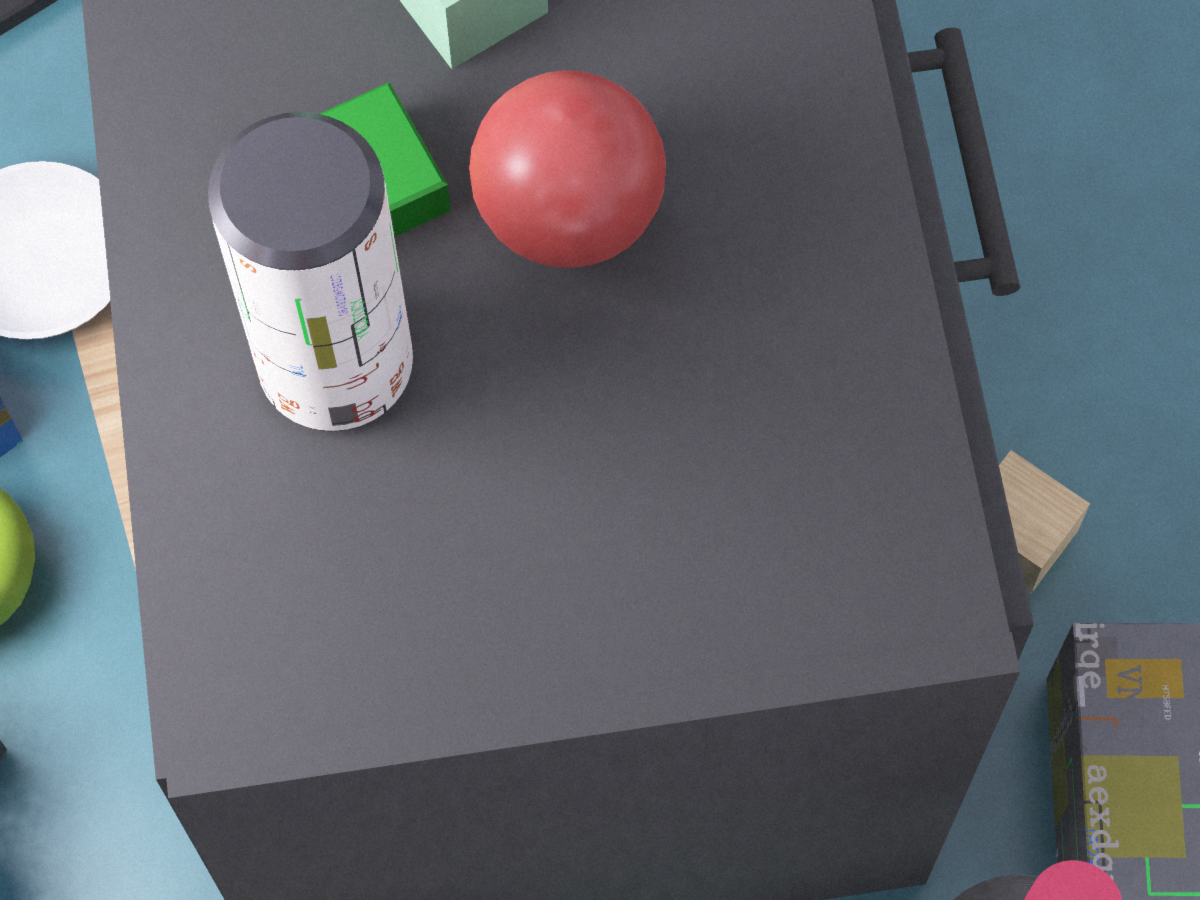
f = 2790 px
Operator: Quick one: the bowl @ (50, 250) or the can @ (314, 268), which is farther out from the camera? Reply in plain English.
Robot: The bowl.
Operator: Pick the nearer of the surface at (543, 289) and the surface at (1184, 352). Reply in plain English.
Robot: It's the surface at (543, 289).
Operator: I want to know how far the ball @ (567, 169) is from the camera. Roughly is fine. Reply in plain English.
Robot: The camera is 92 centimetres from the ball @ (567, 169).
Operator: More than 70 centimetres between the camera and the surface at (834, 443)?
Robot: yep
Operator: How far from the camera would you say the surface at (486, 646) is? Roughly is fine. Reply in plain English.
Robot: Roughly 92 centimetres.
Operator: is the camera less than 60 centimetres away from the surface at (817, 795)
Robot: nope
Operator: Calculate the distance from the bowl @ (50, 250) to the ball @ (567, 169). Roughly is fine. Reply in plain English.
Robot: Straight line: 46 centimetres.
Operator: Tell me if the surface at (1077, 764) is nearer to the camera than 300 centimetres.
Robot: yep
